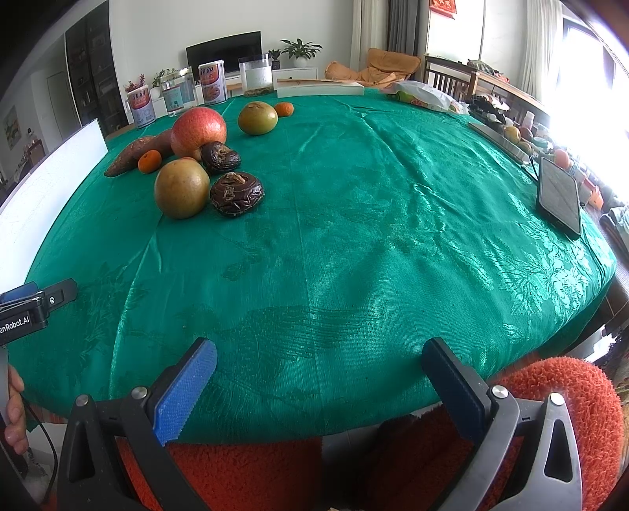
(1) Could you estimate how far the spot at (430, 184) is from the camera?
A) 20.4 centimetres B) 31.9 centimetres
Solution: A
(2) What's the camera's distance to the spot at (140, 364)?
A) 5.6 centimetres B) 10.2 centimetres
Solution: B
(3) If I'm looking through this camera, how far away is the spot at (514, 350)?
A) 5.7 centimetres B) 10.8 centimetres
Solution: B
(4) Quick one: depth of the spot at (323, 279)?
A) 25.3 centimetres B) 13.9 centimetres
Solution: B
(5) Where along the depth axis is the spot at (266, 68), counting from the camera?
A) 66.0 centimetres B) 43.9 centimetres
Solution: B
